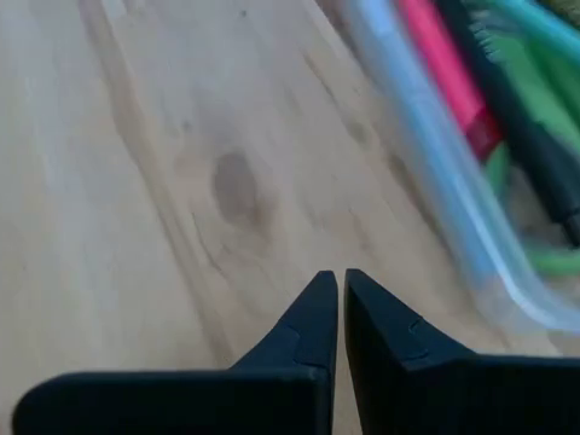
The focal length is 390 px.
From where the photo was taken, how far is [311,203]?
13.9 cm

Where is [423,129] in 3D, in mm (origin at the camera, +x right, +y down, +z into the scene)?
(47, -31, 139)

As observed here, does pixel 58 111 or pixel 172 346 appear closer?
pixel 172 346

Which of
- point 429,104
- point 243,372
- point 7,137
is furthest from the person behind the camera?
point 7,137

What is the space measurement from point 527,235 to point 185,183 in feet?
0.394

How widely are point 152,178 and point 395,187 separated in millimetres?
92

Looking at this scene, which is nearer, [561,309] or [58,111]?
[561,309]

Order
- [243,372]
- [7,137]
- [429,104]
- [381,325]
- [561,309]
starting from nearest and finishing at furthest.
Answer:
[243,372] → [381,325] → [561,309] → [429,104] → [7,137]

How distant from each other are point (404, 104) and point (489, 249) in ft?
0.204

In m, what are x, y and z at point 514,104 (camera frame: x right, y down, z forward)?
(0.075, -0.038, 0.131)

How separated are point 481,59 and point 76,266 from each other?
0.537ft

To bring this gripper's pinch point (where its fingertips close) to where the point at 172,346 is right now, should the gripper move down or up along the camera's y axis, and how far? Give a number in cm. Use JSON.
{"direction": "down", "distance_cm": 2.3}

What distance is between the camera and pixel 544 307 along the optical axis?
0.372ft

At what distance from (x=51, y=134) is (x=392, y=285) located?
15.2cm

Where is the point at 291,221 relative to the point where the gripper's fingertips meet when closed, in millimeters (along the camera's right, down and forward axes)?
(-12, -18, 29)

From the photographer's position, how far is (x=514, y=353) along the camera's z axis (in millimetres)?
114

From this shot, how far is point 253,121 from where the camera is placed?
6.17 inches

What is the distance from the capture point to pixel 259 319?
0.129 m

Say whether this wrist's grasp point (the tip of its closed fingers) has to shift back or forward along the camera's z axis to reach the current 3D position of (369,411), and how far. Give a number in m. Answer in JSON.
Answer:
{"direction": "back", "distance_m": 0.033}

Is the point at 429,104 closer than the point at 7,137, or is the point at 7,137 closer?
the point at 429,104

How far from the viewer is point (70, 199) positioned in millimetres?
155

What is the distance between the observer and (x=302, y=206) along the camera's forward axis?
0.139 m

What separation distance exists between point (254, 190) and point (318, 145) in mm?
29

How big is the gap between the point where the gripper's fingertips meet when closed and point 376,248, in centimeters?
2.8

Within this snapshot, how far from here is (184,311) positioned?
0.438 feet

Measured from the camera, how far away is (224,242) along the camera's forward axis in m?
0.140

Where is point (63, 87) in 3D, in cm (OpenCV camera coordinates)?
(-10.1, -5.8, 17.7)
